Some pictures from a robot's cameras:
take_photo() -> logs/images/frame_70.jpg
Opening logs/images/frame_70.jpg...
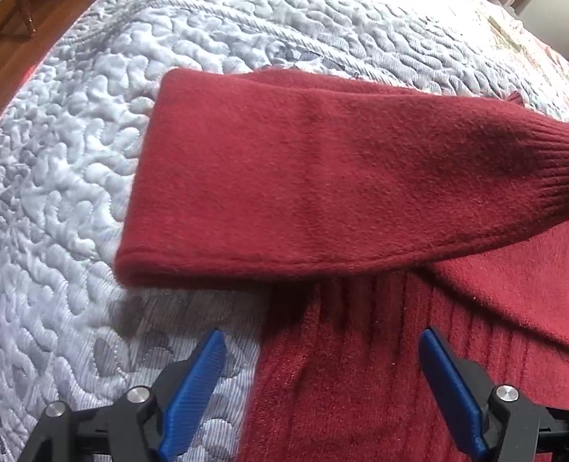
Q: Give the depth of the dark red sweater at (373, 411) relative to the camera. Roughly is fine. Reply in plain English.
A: Seen from the camera, the dark red sweater at (373, 411) lies at a depth of 7 inches.
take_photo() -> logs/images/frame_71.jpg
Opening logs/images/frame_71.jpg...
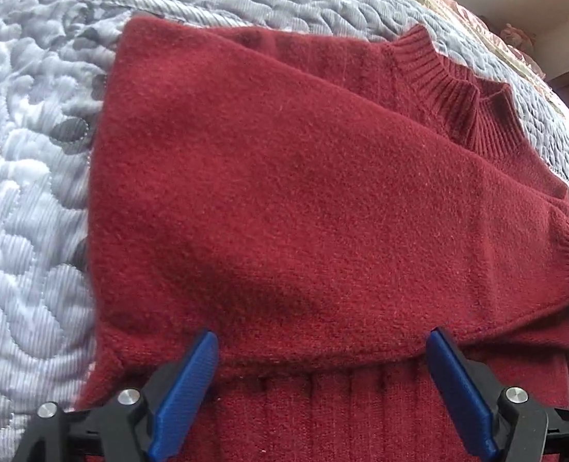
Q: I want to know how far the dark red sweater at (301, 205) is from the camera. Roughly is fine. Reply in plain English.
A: The depth of the dark red sweater at (301, 205) is 6 inches.
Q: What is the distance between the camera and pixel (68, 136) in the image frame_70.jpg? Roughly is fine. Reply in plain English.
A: From the lens, pixel (68, 136) in the image frame_70.jpg is about 8 inches away.
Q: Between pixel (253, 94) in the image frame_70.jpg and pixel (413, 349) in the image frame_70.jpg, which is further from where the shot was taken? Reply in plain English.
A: Comparing pixel (253, 94) in the image frame_70.jpg and pixel (413, 349) in the image frame_70.jpg, the more distant object is pixel (413, 349) in the image frame_70.jpg.
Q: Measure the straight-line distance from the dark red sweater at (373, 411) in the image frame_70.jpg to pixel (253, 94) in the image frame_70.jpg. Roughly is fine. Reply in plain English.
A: The vector from the dark red sweater at (373, 411) in the image frame_70.jpg to pixel (253, 94) in the image frame_70.jpg has a length of 8 inches.
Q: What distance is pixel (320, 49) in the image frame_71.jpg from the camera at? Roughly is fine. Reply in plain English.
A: Measured from the camera, pixel (320, 49) in the image frame_71.jpg is 7 inches away.
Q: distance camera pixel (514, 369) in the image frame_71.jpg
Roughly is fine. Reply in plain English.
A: The range from the camera to pixel (514, 369) in the image frame_71.jpg is 7 inches.
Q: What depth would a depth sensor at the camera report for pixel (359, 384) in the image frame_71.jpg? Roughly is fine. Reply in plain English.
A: Relative to the camera, pixel (359, 384) in the image frame_71.jpg sits at a depth of 6 inches.
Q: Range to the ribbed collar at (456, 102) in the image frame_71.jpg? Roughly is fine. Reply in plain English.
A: The distance between the lens and the ribbed collar at (456, 102) in the image frame_71.jpg is 8 inches.
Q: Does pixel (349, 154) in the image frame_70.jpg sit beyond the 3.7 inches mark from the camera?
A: Yes.
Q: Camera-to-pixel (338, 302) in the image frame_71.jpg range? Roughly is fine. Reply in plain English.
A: Measured from the camera, pixel (338, 302) in the image frame_71.jpg is 6 inches away.
